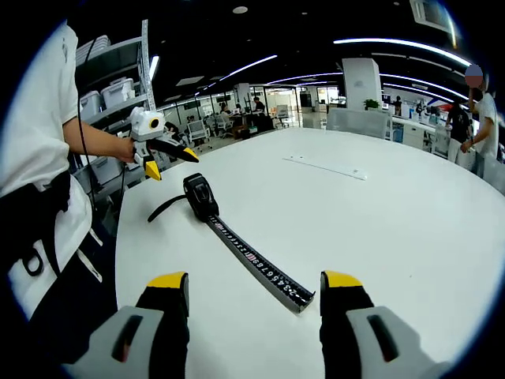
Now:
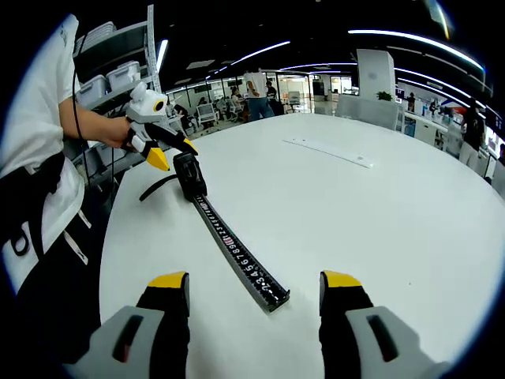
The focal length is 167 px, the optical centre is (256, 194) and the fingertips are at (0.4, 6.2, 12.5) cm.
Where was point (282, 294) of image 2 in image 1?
[308, 296]
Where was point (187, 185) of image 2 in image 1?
[199, 206]
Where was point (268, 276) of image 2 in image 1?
[294, 283]
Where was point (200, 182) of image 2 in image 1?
[212, 203]
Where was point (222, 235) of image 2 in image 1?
[244, 252]
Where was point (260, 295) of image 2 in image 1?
[290, 299]
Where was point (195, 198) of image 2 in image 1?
[209, 219]
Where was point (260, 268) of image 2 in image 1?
[285, 277]
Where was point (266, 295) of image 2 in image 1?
[294, 299]
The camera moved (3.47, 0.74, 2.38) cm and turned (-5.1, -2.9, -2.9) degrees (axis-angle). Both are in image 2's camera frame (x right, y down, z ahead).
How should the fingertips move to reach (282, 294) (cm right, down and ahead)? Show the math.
Same point in image 1: (308, 296)
Lens distortion: too large to triangulate
Depth ~ 13.2 cm
Right of the camera ~ 2.4 cm
Down from the camera ~ 9.2 cm
From the fingertips = (right, down, depth) - fingertips = (2.4, 9.2, 13.2) - (0.4, 6.2, 12.5) = (2.0, 3.0, 0.7) cm
Is that point where the fingertips would close? no
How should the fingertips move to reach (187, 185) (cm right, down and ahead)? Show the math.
Same point in image 1: (199, 206)
Lens distortion: too large to triangulate
Depth ~ 28.6 cm
Right of the camera ~ -12.5 cm
Down from the camera ~ -1.7 cm
From the fingertips = (right, down, depth) - fingertips = (-12.5, -1.7, 28.6) - (0.4, 6.2, 12.5) = (-12.9, -7.9, 16.1) cm
Is that point where the fingertips would close? no
